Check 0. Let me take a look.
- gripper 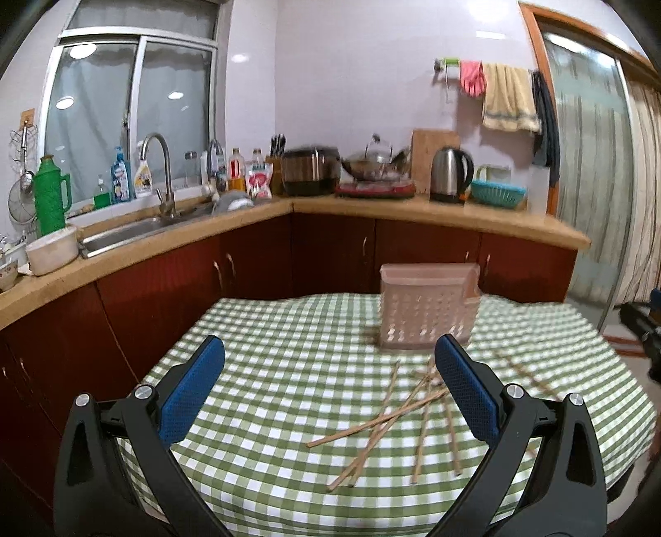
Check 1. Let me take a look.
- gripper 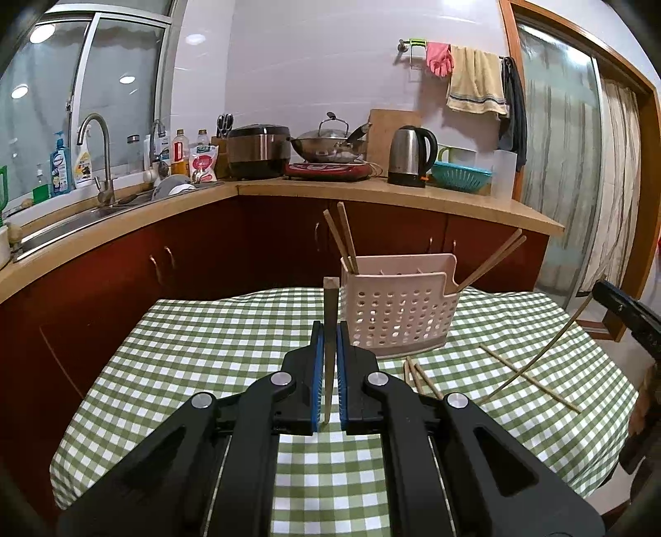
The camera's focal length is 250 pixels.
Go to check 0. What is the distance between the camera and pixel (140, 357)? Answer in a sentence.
It's roughly 51.9 cm from the lens.
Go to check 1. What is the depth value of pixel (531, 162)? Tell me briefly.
Approximately 106.7 cm.
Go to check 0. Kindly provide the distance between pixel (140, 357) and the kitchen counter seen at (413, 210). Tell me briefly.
Straight line: 92.7 cm.
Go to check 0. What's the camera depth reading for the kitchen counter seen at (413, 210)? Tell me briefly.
Looks like 77.6 cm.
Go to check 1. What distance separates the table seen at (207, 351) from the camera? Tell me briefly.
Depth: 36.3 cm.
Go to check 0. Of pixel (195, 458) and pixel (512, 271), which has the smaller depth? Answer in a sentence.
Pixel (195, 458) is closer to the camera.
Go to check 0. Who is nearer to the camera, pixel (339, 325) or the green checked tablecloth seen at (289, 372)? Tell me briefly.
The green checked tablecloth seen at (289, 372), I think.
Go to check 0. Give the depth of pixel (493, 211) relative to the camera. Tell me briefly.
80.3 cm or so.
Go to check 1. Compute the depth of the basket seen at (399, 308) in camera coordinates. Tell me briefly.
33.4 cm from the camera.
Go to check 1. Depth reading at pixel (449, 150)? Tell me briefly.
Roughly 90.9 cm.
